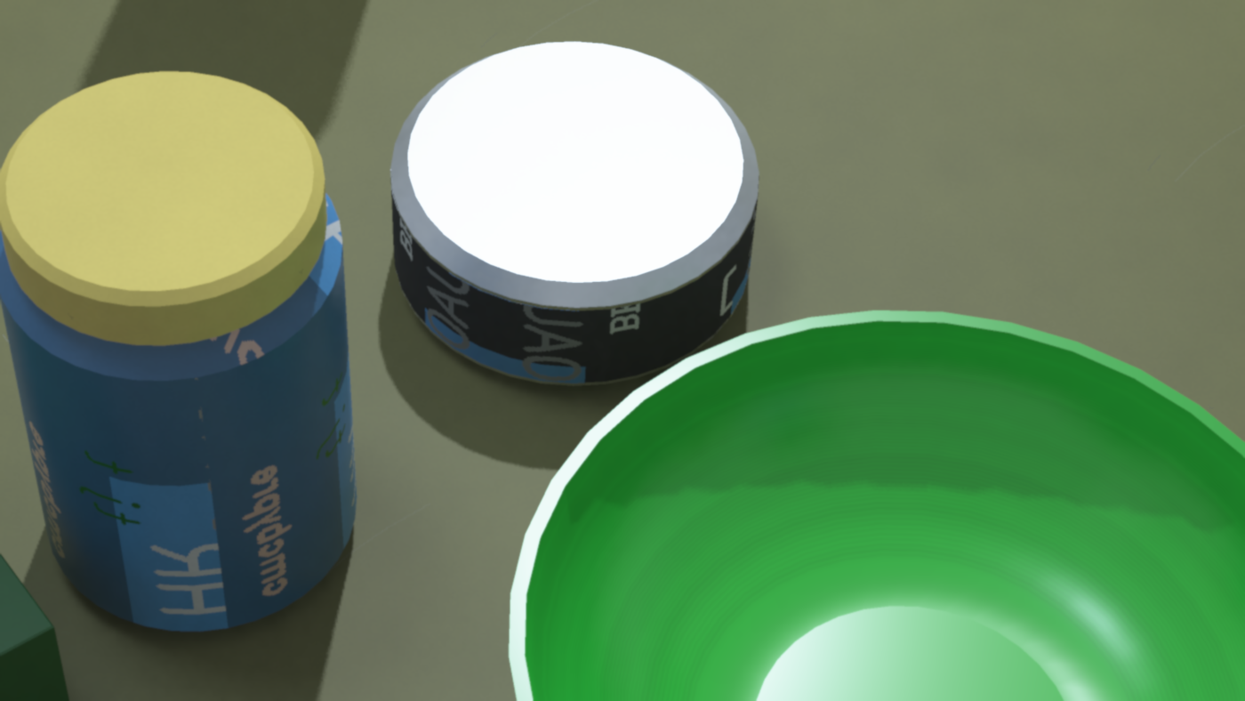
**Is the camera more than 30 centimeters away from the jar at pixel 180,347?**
Yes

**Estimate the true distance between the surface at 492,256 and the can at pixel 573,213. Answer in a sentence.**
The surface at 492,256 and the can at pixel 573,213 sit about 2.3 centimeters from each other.

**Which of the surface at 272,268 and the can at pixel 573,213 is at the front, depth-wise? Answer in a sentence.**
Of the surface at 272,268 and the can at pixel 573,213, the camera is closer to the surface at 272,268.

